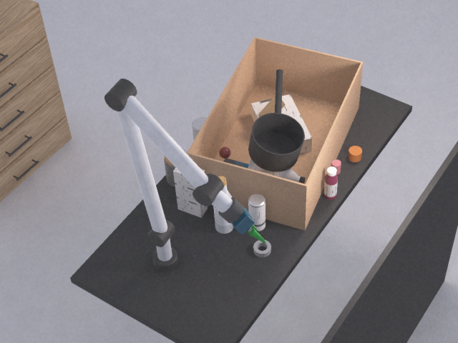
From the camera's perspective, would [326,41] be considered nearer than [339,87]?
No

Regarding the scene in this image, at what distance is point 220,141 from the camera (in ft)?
10.27

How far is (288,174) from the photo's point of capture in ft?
9.47

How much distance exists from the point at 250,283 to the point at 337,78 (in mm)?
855

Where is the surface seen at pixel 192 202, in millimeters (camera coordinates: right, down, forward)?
(-119, 101, 2918)

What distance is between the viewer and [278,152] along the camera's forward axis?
292.5 centimetres

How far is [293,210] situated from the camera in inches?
112.31

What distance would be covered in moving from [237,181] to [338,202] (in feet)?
1.19

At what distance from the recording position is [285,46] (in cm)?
317.9

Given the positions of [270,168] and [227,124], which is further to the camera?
[227,124]

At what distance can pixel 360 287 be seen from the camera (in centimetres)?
262.4

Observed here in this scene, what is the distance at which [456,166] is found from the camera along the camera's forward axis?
3058 mm

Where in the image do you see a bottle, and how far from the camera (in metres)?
[330,184], 2.925 metres

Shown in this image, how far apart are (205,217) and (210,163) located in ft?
0.70

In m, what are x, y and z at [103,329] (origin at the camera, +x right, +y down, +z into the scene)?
(-0.524, 0.659, 3.768)

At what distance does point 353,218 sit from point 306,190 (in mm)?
1398

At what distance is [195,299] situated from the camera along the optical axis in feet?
9.01

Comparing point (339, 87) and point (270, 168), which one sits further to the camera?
point (339, 87)
